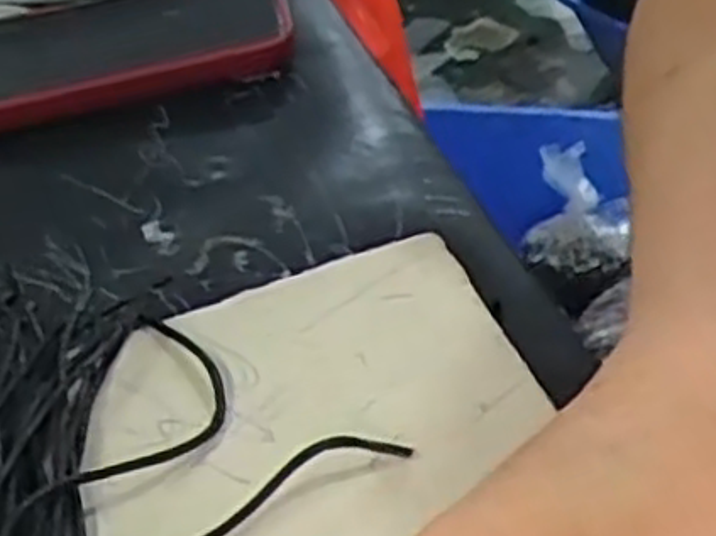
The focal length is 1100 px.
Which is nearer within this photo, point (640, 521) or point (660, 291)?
point (640, 521)

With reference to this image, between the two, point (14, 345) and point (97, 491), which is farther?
point (14, 345)

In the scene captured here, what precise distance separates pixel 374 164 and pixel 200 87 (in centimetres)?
9.6

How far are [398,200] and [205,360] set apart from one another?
0.372 ft

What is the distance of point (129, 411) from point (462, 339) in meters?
0.09

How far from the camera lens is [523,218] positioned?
1.38 m

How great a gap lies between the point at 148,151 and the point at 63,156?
3.6 cm

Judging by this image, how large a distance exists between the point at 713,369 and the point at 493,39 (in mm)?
1943

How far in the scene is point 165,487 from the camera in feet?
0.91

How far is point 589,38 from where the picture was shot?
1930mm

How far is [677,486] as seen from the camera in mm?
158

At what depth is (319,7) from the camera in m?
0.52

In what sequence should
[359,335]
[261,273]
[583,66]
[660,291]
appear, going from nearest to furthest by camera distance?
[660,291]
[359,335]
[261,273]
[583,66]

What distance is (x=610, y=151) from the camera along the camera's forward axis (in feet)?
4.57

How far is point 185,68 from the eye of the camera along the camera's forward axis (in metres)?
0.45

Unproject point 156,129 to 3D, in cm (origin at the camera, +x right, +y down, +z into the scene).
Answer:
(-8.3, -5.7, 44.8)

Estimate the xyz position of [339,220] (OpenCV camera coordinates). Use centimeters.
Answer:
(-0.7, -1.6, 38.2)

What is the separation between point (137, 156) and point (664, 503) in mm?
313

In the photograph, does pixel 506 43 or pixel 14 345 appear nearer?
pixel 14 345

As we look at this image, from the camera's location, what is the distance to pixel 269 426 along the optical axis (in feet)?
0.95

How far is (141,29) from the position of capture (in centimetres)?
53.7

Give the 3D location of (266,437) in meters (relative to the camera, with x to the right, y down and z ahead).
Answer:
(-0.024, 0.044, 0.289)

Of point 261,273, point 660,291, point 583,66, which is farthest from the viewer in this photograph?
point 583,66
